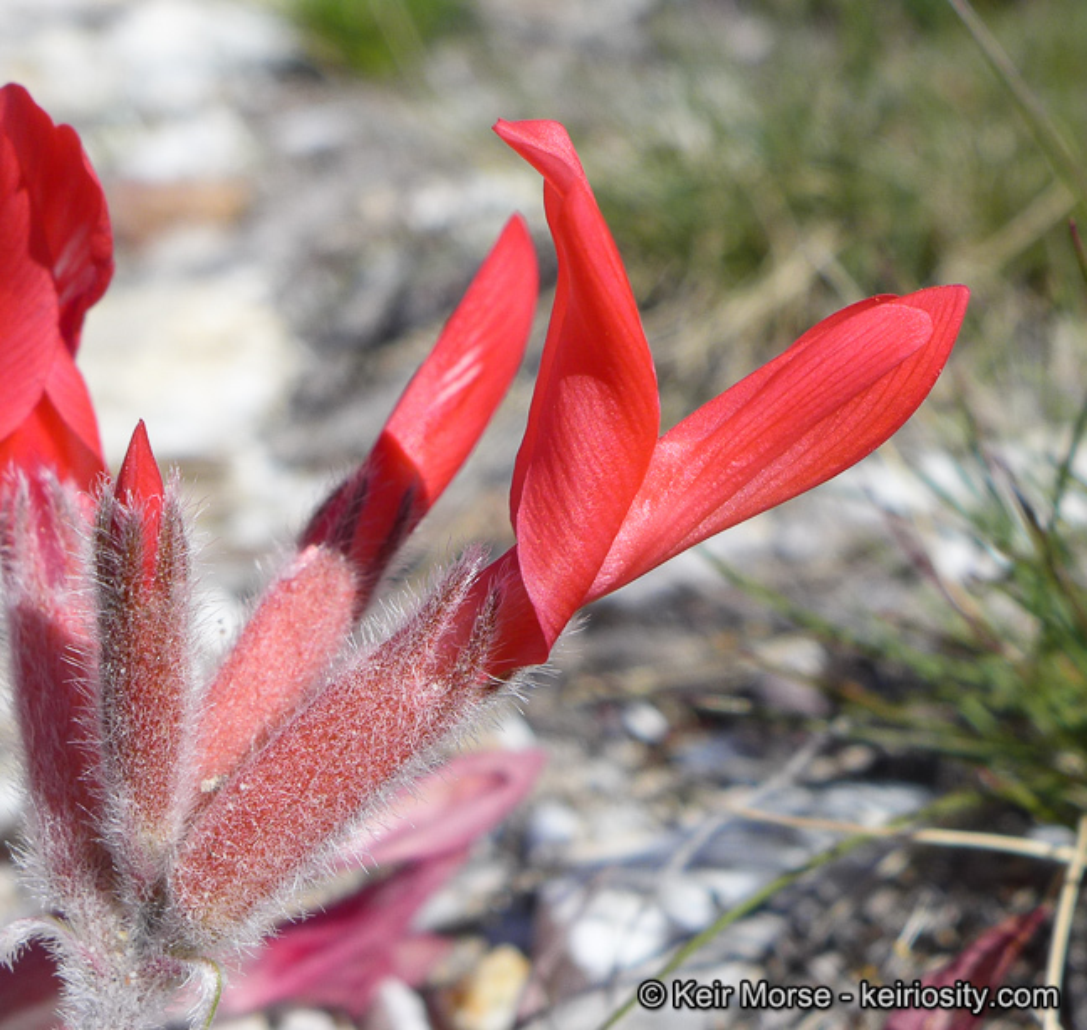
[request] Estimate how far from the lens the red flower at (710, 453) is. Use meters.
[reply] 0.062 m
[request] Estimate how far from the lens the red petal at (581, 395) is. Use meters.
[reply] 0.060 m
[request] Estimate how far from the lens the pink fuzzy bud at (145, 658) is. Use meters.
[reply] 0.064 m
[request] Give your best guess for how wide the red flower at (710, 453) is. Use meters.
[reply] 0.017 m
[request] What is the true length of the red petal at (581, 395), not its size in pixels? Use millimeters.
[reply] 19 mm
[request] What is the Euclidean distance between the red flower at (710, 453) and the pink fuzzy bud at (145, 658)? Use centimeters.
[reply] 2.4 cm
